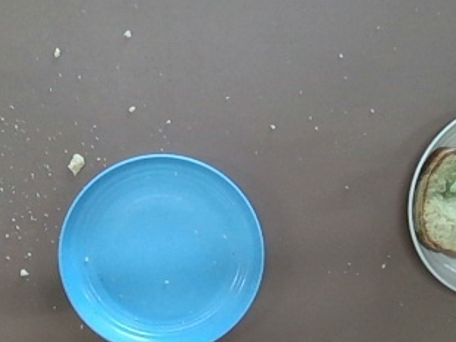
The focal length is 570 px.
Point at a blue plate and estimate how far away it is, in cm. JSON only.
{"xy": [162, 253], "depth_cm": 56.6}
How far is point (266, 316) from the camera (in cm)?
58.4
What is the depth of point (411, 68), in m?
0.543
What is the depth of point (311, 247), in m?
0.572
